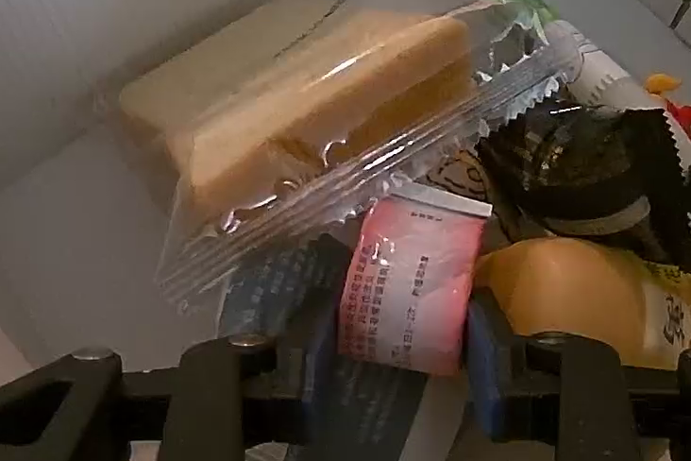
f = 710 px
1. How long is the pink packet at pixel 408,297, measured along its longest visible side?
4.2 centimetres
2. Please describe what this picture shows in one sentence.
The picture shows a black two-fingered gripper around a small pink packet, amid assorted wrapped items including a clear package of bread-like or cake-like pieces, against pale grey surfaces.
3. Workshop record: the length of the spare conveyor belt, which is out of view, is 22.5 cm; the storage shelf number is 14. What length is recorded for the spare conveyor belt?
The recorded length of the spare conveyor belt is 22.5 cm.
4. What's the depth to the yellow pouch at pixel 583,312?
15.1 centimetres
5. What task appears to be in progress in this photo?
A gripper appears to be grasping or releasing a small packet among other packaged items in a container.
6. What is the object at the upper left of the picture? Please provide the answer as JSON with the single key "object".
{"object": "clear plastic package containing pale yellow bread-like or cake-like pieces"}
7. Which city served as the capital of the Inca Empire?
Cusco served as the capital of the Inca Empire.
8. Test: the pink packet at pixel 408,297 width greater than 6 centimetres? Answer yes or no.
no
